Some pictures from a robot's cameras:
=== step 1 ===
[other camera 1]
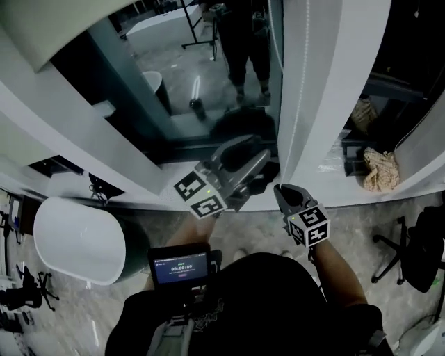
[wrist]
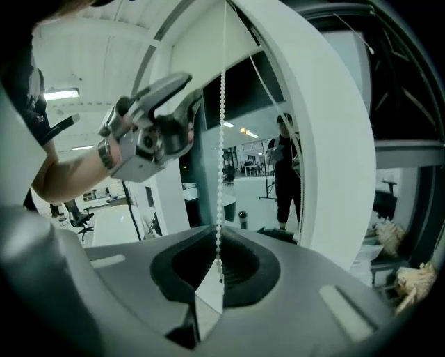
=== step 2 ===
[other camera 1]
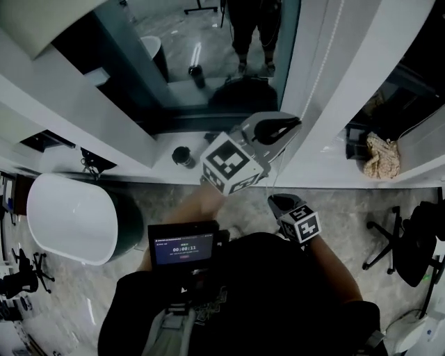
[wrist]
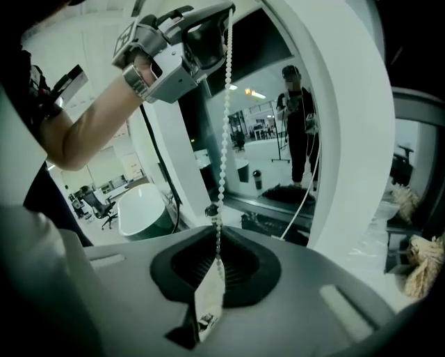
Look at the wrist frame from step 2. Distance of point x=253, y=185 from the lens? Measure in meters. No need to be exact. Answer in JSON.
{"answer_m": 1.02}
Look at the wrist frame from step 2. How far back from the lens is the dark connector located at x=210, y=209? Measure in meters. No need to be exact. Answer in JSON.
{"answer_m": 0.57}
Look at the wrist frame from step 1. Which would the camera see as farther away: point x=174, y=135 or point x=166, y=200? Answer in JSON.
{"answer": "point x=166, y=200"}
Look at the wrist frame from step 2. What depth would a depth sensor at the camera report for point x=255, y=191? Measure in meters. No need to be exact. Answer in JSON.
{"answer_m": 0.92}
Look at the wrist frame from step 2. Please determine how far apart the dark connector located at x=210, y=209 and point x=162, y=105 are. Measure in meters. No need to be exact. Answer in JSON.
{"answer_m": 0.72}
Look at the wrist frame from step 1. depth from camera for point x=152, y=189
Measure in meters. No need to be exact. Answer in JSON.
{"answer_m": 0.68}
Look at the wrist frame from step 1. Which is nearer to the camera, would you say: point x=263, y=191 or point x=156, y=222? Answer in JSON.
{"answer": "point x=156, y=222"}
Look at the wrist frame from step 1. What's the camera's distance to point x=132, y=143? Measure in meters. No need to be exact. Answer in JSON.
{"answer_m": 0.11}
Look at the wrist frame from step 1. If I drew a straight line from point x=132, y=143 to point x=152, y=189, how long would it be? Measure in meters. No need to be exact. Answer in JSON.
{"answer_m": 0.71}
